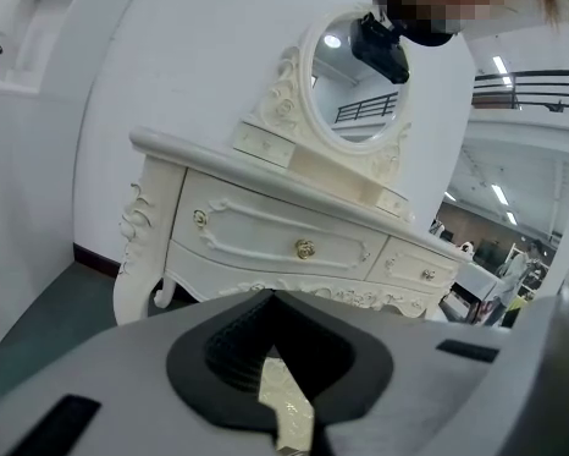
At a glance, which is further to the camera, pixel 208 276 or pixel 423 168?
pixel 423 168

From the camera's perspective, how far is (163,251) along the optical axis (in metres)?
0.265

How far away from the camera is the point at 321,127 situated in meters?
0.586

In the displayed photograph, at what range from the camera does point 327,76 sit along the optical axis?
1.798 feet

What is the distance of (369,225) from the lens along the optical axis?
1.081 feet

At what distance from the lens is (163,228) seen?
247mm

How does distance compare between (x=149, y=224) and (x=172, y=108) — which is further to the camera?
(x=172, y=108)

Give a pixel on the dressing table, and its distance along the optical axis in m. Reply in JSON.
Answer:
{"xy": [288, 243], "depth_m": 0.288}

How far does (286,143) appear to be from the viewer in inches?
19.11

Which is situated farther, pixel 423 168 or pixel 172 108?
pixel 423 168

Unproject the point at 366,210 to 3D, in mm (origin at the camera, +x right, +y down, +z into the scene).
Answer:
(140, -27, 300)

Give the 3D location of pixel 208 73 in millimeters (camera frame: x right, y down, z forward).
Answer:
(-255, -511, 461)

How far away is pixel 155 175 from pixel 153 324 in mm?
218

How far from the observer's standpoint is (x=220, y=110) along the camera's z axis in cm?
52.4

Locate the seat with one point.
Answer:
(288,401)

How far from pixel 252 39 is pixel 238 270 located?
0.724 m

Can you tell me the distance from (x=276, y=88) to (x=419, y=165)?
0.773 m

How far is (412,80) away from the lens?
588 millimetres

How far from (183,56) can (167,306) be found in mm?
1021
